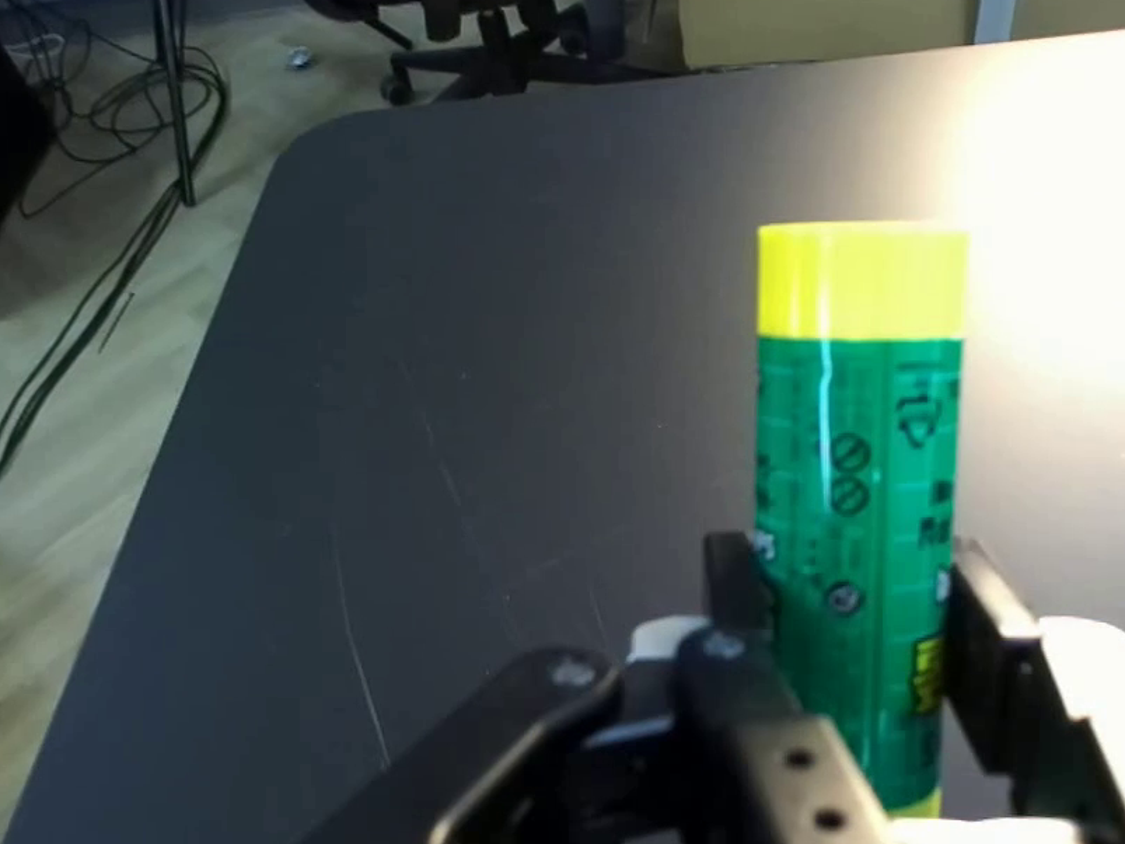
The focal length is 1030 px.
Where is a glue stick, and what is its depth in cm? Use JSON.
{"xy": [859, 414], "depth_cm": 14.2}
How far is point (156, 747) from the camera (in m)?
0.431
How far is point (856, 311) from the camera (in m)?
0.140
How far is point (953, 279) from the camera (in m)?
0.142
